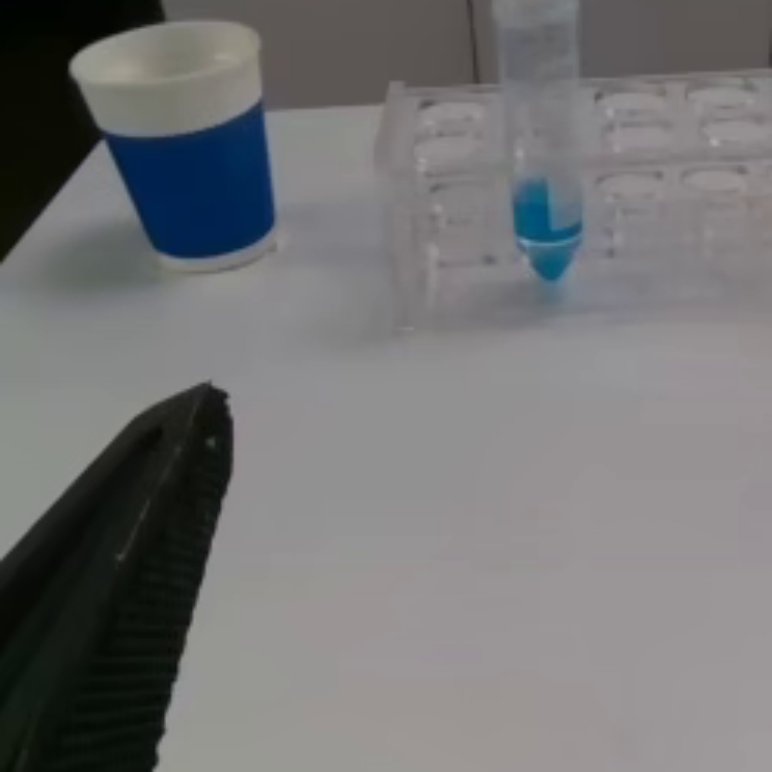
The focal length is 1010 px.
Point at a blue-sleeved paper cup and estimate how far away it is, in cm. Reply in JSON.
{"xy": [175, 107], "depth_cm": 40.5}
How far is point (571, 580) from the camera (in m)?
0.308
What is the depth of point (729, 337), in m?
0.399
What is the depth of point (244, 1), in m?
1.142
